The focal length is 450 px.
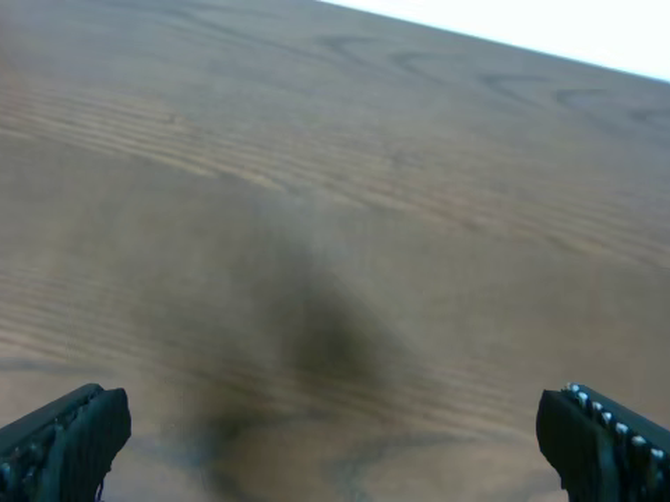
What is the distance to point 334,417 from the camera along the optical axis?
0.968 feet

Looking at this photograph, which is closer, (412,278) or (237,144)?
(412,278)

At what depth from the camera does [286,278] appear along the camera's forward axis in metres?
0.349

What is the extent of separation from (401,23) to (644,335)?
468 millimetres

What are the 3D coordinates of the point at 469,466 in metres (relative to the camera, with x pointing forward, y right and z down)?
(0.290, 0.087, 0.139)

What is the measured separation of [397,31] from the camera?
58.6 cm

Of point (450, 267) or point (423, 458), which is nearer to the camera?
point (423, 458)

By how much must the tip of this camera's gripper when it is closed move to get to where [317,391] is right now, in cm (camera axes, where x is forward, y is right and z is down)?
(20.8, -1.1, 6.0)

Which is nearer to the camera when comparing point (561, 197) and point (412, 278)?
point (412, 278)

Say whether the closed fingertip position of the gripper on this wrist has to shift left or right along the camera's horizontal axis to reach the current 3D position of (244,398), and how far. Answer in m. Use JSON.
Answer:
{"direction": "left", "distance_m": 0.058}

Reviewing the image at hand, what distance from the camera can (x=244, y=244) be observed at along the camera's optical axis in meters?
0.361

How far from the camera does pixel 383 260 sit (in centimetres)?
37.3

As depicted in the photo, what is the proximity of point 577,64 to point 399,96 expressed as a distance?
291 millimetres

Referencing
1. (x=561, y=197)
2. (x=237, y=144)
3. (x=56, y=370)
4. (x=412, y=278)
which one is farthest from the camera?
(x=561, y=197)

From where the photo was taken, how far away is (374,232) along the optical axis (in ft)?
1.274

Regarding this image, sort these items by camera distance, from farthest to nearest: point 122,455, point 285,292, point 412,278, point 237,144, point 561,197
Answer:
point 561,197
point 237,144
point 412,278
point 285,292
point 122,455

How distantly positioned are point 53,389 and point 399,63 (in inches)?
18.92

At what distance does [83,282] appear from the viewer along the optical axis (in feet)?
1.052

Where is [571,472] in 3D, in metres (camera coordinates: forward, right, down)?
(0.083, 0.044, 0.041)

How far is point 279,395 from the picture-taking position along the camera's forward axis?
0.298 m

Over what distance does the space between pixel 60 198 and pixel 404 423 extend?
311 mm

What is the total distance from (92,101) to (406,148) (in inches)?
12.00

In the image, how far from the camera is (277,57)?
1.682 feet

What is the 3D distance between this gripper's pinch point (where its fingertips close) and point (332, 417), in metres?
0.213

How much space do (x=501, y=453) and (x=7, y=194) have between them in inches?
16.19

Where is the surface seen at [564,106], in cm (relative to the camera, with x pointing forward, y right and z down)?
(54.9, 28.0, -17.6)

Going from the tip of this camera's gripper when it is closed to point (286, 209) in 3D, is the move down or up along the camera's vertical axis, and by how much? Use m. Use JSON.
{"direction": "up", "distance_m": 0.069}
